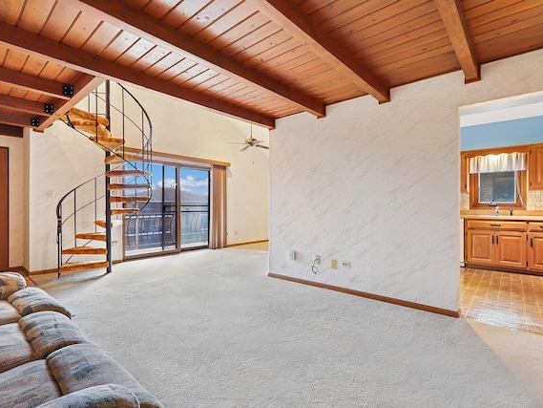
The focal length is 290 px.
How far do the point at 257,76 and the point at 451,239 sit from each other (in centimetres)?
266

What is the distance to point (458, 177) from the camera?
2983mm

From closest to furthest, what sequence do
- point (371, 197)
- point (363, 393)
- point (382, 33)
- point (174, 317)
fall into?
point (363, 393) → point (382, 33) → point (174, 317) → point (371, 197)

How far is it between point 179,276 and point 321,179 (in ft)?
9.02

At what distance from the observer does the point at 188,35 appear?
7.79 ft

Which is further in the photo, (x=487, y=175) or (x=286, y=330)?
(x=487, y=175)

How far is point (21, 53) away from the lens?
2801mm

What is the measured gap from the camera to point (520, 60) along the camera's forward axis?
265 cm

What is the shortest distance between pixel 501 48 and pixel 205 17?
255 cm

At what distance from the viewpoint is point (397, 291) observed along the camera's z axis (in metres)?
3.41

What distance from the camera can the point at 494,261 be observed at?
190 inches

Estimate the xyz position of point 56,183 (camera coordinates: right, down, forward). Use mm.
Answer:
(-3739, -349, 5146)

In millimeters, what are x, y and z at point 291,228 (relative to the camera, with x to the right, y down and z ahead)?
(313, 384, 4491)

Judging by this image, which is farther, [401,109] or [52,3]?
[401,109]

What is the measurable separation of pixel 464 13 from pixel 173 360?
3326mm

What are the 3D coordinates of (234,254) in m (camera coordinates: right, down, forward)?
(-0.86, 1.17, 6.76)

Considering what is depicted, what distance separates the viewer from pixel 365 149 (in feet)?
12.1

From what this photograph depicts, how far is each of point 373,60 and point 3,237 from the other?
6498mm

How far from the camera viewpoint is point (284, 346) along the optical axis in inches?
95.0

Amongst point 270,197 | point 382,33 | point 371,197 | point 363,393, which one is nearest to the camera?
point 363,393

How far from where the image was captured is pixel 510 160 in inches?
201

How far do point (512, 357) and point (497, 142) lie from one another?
14.3 feet

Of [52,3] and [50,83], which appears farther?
[50,83]
